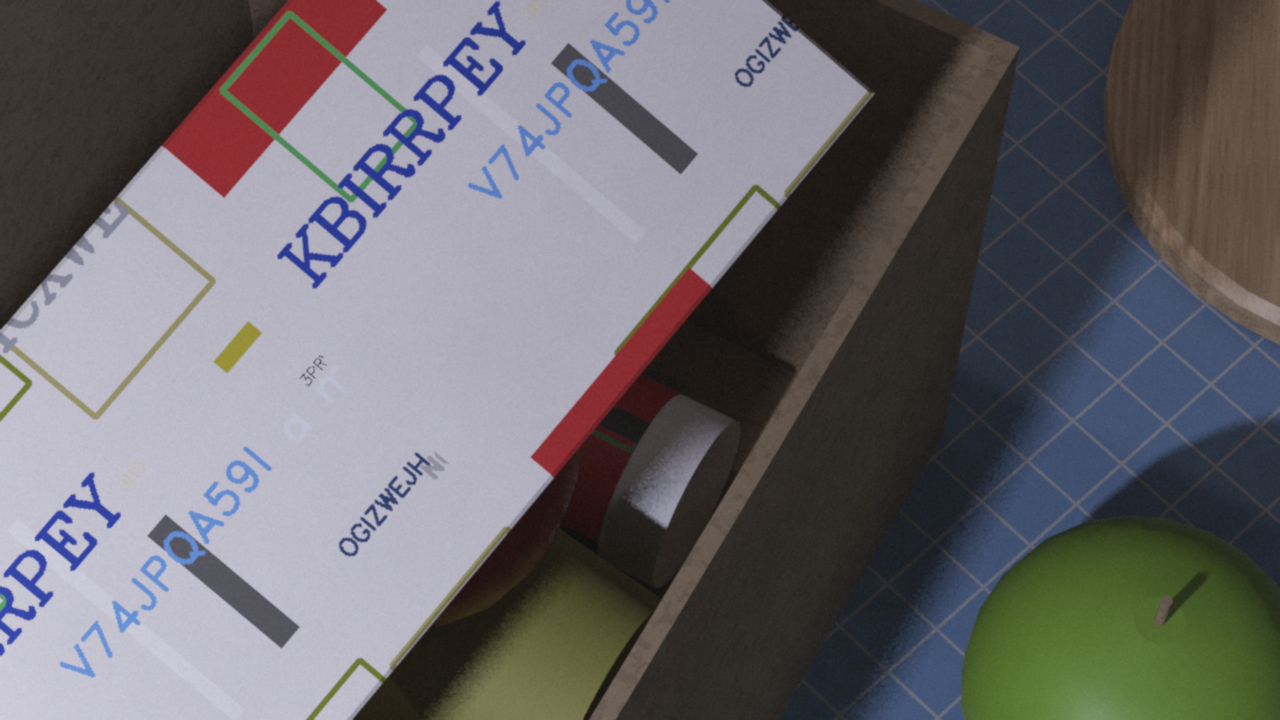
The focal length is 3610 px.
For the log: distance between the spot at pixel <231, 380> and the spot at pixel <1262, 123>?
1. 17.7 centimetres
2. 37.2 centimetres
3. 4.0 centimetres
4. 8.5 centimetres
2.
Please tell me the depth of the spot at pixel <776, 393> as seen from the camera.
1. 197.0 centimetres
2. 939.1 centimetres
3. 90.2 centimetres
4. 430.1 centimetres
3.
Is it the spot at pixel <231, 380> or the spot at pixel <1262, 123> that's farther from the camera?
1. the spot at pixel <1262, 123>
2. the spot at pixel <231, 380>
1.
